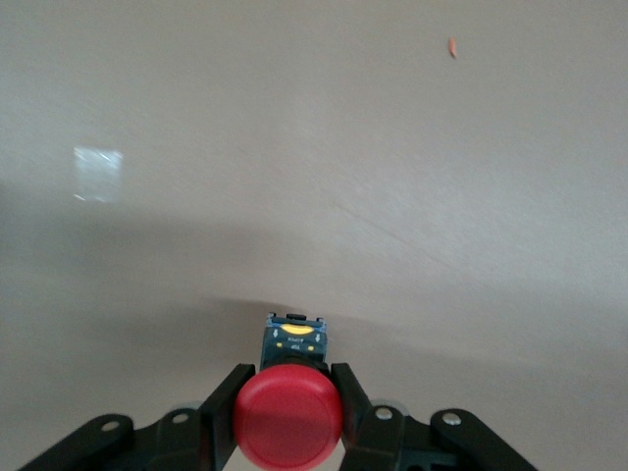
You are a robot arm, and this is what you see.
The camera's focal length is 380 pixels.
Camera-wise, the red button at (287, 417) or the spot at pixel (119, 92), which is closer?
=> The red button at (287, 417)
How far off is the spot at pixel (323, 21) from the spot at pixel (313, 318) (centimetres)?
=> About 18.1cm
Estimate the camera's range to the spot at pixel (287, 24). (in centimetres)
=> About 22.6cm
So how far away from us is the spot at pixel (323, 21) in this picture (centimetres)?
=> About 22.8cm
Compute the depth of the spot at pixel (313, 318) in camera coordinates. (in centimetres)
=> About 23.6cm
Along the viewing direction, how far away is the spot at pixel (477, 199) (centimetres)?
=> About 24.3cm
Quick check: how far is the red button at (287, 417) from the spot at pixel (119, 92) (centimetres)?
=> About 20.2cm
